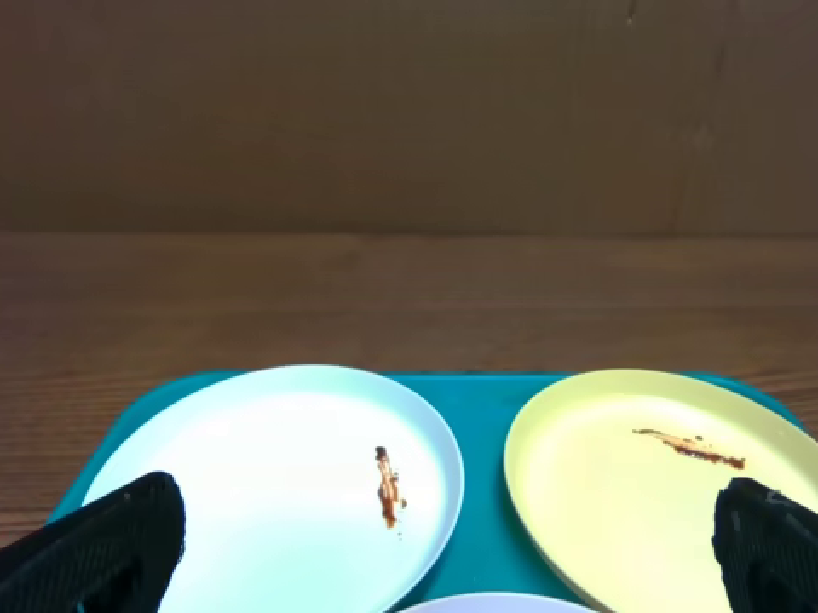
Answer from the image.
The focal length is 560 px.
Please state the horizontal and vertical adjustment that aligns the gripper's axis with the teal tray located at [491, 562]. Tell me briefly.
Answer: Shift 0.8 inches right and 6.0 inches down.
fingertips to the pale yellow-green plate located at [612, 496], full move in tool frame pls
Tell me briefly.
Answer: It's 3.5 inches right, 6.0 inches down and 6.1 inches forward.
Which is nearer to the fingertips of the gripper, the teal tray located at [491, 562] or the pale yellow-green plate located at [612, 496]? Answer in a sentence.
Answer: The hand is nearer to either the teal tray or the pale yellow-green plate, and that one is the teal tray.
